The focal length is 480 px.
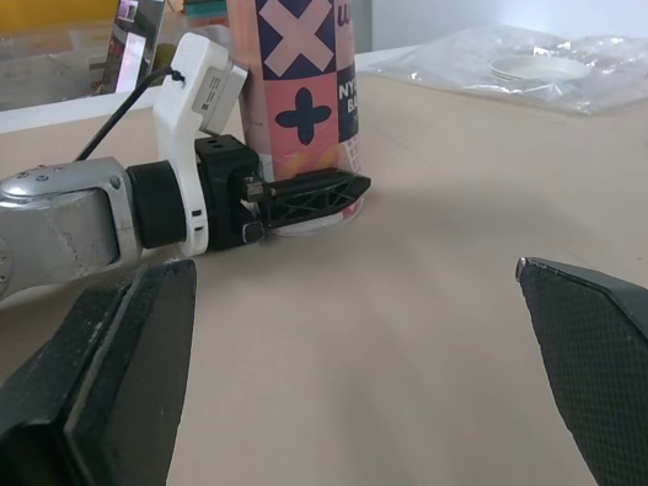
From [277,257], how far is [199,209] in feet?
0.159

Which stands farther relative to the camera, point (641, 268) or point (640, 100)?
point (640, 100)

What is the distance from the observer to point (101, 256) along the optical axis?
0.805 feet

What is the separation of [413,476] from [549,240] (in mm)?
166

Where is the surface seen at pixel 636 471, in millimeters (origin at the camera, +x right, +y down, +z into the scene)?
(43, 32, 69)

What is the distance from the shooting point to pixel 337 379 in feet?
0.623

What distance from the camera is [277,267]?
255mm

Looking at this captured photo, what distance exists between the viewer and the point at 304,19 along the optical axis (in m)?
0.238

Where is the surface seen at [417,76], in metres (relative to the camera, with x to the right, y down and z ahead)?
(0.110, -0.196, 0.569)

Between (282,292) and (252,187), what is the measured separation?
60mm

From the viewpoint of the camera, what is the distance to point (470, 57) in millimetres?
614

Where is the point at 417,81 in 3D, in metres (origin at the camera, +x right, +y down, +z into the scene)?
(0.108, -0.188, 0.562)

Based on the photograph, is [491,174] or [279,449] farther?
[491,174]

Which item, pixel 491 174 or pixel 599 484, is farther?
pixel 491 174

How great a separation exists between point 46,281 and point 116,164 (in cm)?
6.7

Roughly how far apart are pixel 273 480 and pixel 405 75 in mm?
520

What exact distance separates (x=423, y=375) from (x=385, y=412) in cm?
2.3

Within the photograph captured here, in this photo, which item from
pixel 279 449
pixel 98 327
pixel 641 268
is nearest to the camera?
pixel 98 327

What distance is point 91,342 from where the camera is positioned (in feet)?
0.206

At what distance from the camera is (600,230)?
273 millimetres

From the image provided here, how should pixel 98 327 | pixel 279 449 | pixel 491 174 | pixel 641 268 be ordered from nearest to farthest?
pixel 98 327
pixel 279 449
pixel 641 268
pixel 491 174

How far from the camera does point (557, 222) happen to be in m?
0.283

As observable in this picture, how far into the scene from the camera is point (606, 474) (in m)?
0.075
